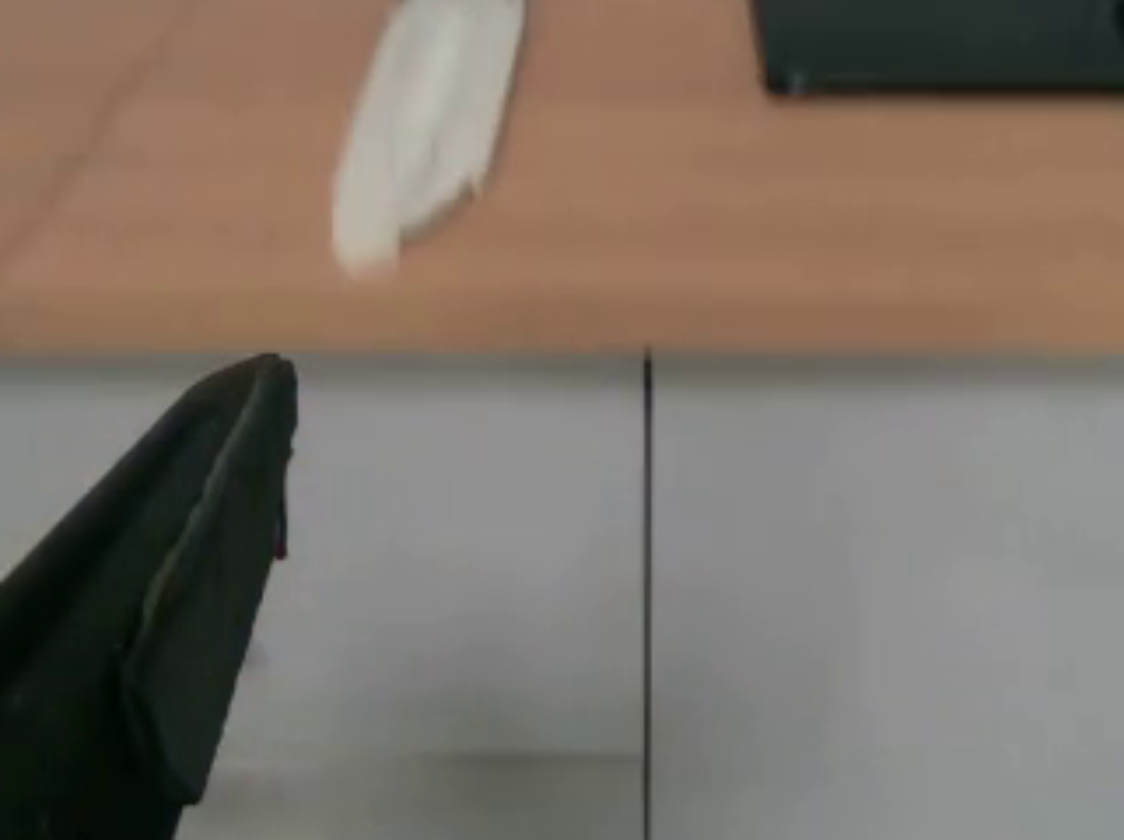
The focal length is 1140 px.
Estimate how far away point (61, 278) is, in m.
0.24
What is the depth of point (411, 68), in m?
0.28
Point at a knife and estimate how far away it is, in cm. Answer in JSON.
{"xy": [439, 103], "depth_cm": 27.6}
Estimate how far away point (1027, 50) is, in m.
0.31
